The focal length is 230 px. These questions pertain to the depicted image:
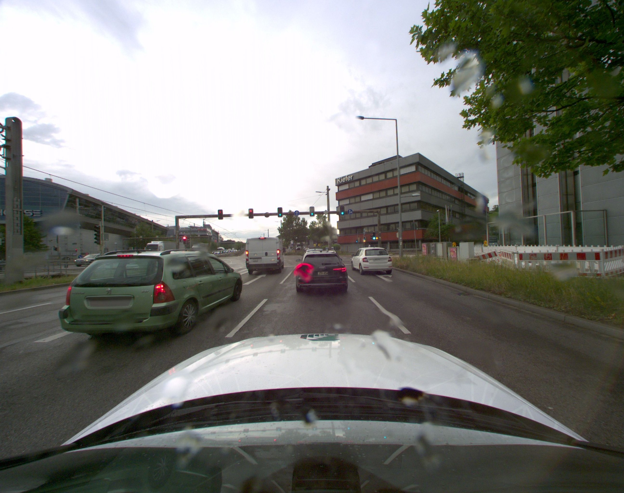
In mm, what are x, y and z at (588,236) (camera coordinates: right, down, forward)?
(18974, -634, 16305)

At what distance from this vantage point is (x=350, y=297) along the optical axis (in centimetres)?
717

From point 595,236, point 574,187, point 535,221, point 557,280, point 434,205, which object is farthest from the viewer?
point 434,205

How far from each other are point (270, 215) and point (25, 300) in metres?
19.0

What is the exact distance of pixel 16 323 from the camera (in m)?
4.98

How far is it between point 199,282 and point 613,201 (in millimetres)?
23947

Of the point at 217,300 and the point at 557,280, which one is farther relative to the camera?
the point at 557,280

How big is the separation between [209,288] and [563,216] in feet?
82.6

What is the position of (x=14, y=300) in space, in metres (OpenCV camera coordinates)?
(-9.63, 1.74, 7.46)

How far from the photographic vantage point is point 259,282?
10503mm

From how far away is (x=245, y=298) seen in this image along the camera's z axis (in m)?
7.24

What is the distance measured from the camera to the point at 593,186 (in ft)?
52.2

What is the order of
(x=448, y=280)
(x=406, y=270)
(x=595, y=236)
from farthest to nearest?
(x=595, y=236), (x=406, y=270), (x=448, y=280)

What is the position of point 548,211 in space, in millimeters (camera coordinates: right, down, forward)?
(18787, -2704, 18920)

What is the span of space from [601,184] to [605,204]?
1324 millimetres

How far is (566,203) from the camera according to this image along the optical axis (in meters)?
17.9

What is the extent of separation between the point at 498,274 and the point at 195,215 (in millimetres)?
26055

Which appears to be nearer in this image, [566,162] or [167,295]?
[167,295]

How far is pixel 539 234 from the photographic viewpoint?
2114 cm

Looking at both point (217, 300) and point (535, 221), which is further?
point (535, 221)

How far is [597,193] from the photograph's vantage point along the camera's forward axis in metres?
15.7

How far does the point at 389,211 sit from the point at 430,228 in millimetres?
10679

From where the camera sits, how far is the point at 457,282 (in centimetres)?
848
